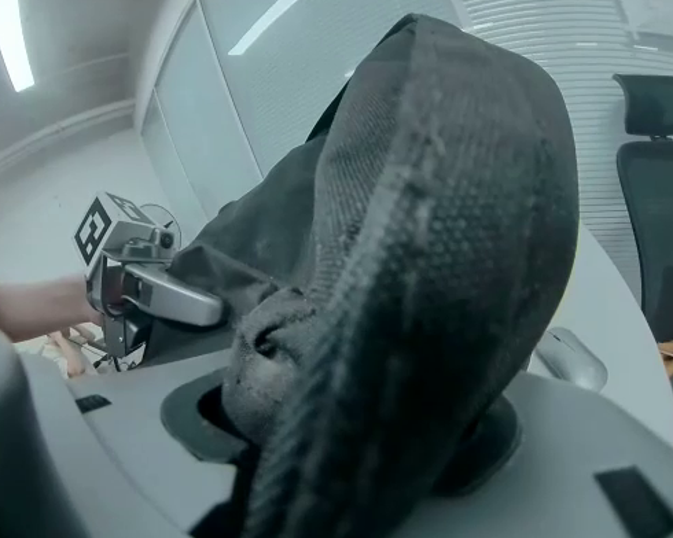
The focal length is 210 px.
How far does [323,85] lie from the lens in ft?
1.950

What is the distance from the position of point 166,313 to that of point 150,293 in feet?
0.066

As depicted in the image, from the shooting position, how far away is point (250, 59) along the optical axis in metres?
0.625

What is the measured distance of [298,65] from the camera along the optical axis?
573 millimetres

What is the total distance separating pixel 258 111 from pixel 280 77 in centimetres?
21.4

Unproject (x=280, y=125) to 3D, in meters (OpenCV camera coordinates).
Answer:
(-0.254, -0.642, 0.785)

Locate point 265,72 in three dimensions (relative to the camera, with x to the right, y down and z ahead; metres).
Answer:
(-0.314, -0.850, 0.642)

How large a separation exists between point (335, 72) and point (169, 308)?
33.08 inches

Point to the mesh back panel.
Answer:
[444, 236]

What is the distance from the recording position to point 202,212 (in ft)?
5.646

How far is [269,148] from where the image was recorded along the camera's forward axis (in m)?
0.895

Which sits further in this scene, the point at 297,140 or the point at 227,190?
the point at 227,190

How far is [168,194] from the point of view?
2060mm

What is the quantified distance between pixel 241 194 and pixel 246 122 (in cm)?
47.6

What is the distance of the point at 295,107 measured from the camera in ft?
2.291

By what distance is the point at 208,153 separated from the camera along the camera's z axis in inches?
46.01
